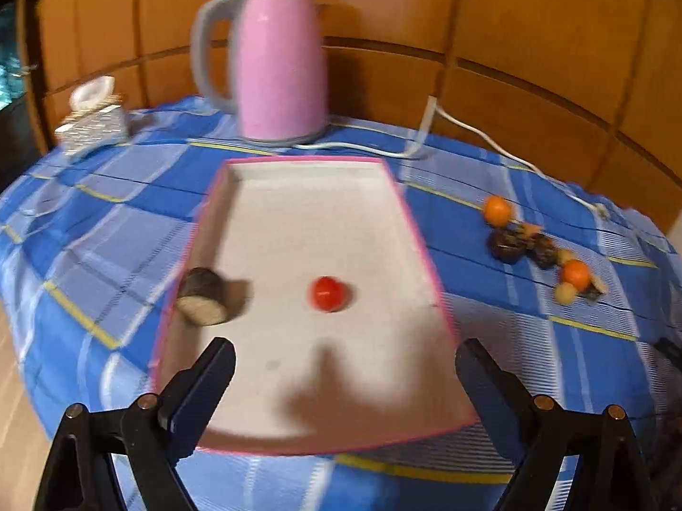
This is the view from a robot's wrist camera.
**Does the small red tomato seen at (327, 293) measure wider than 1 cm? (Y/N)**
Y

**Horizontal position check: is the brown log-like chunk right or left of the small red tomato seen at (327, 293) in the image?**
left

